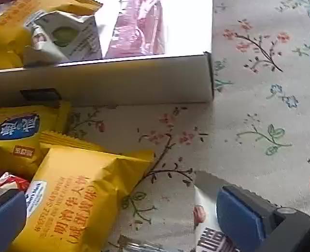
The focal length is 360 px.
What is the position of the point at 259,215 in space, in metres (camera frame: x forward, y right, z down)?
(0.103, 0.032, 0.027)

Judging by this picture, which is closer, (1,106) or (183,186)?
(183,186)

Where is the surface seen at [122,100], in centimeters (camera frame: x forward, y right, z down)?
(25.6, -2.3, -1.8)

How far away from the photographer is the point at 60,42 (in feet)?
0.820

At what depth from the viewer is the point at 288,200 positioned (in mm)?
200

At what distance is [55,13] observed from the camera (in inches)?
9.78

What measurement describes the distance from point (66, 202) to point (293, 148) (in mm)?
142

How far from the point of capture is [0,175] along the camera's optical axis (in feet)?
0.769

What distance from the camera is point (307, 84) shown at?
0.244m

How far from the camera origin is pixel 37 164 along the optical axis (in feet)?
0.737

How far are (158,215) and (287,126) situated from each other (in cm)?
10.2

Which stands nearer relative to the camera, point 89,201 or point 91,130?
point 89,201

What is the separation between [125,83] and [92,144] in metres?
0.046

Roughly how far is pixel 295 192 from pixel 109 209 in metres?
0.109

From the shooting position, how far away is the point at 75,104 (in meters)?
0.264

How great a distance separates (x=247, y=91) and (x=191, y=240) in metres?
0.112

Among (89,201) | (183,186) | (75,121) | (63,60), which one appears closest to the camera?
(89,201)

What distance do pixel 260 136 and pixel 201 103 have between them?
4.8 cm

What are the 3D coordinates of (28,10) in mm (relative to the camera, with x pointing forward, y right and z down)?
(278, -105, -97)

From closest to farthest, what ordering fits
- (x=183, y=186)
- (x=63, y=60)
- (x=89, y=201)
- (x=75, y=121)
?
(x=89, y=201), (x=183, y=186), (x=63, y=60), (x=75, y=121)

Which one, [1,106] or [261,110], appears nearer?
[261,110]

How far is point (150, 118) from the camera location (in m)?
0.250

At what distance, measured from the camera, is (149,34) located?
10.09 inches
